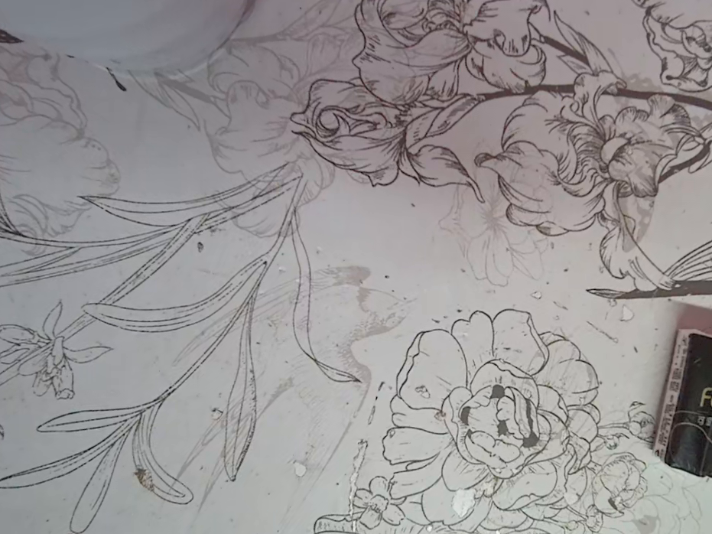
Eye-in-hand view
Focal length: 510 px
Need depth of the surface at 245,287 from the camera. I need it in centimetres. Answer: Estimated at 25.0 centimetres.
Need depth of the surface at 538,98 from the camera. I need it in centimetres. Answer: Estimated at 24.2 centimetres.
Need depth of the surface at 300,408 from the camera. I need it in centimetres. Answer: Estimated at 24.5 centimetres.
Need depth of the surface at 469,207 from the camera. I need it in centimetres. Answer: Estimated at 24.3 centimetres.
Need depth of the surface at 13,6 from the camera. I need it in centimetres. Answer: Estimated at 17.1 centimetres.
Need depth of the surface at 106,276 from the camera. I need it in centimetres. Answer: Estimated at 25.5 centimetres.
